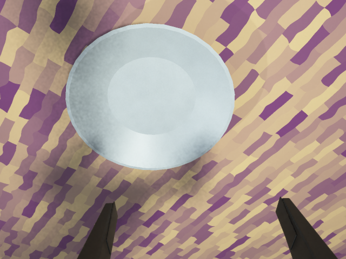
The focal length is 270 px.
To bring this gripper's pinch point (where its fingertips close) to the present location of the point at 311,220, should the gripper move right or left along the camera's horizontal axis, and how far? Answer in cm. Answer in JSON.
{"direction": "right", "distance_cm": 18.8}

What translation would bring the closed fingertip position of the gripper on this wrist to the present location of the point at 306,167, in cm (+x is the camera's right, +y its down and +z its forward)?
(15.1, 0.4, 18.6)

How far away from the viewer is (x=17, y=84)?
10.07 inches

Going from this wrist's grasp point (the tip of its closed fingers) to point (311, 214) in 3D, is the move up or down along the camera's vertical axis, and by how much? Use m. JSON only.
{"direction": "down", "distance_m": 0.079}

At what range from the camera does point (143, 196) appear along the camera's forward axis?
35.2 cm

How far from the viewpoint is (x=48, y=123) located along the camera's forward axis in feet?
0.92

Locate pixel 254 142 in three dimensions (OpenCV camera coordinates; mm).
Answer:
(92, 15, 310)

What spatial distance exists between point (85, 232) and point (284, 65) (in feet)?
1.10

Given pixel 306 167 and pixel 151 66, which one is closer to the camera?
pixel 151 66

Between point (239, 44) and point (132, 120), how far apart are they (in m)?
0.13

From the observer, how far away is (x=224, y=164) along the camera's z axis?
327mm

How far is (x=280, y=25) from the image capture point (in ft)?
0.77

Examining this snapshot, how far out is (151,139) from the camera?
0.29 metres

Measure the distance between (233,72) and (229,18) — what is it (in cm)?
4.9

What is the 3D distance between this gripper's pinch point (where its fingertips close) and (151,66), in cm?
14.2

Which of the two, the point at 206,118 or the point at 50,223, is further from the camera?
the point at 50,223

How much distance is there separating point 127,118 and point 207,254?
284 millimetres

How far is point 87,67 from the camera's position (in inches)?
9.06

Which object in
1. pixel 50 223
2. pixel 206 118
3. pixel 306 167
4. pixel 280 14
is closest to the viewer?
pixel 280 14

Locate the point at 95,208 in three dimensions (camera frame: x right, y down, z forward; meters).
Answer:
(-0.102, 0.105, 0.362)

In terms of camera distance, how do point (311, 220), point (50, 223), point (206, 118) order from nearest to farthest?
point (206, 118), point (50, 223), point (311, 220)

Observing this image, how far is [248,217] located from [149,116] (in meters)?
0.22

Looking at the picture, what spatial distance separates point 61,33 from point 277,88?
0.20m

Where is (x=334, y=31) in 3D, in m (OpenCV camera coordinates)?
(0.143, -0.086, 0.241)

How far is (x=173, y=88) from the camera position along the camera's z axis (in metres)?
0.26

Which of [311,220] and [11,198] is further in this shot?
[311,220]

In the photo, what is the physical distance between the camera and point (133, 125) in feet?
0.93
